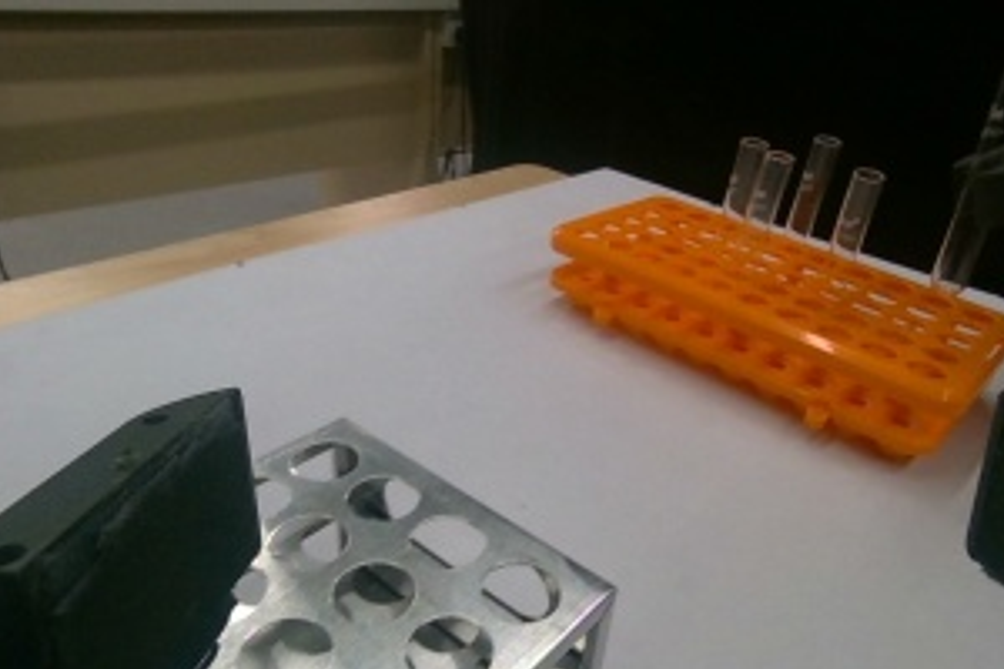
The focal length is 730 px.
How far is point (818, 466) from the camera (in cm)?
34.6
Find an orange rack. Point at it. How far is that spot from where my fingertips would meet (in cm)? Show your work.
Where the fingertips would meet: at (599, 414), depth ≈ 11.2 cm
Orange rack: at (838, 339), depth ≈ 35.4 cm
Ahead = object depth - fingertip depth = 35.4 - 11.2 = 24.2 cm
Right of the fingertips ≈ 13.8 cm
Down from the fingertips ≈ -3.3 cm
Total distance = √(ahead² + right² + down²) = √(24.2² + 13.8² + (-3.3)²) = 28.1 cm
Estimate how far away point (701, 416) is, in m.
0.373
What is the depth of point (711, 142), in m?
1.270
